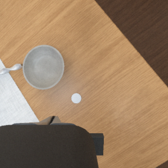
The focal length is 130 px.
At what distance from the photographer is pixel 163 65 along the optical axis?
1.071 meters

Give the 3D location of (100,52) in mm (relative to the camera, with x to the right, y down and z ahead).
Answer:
(30, -58, 252)

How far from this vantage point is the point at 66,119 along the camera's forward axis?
25.8cm

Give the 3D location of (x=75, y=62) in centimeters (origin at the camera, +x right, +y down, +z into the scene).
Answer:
(-1.6, -4.2, 25.9)

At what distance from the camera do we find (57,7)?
0.885 feet

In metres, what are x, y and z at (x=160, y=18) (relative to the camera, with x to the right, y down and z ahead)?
(0.606, -0.524, 1.090)

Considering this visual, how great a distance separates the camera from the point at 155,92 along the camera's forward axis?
0.768ft

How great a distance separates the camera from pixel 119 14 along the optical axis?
114.2 cm

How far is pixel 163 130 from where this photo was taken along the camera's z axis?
0.230 metres

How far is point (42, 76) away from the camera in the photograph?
26.5 centimetres

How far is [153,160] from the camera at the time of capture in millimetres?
230

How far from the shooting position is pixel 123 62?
0.245 m
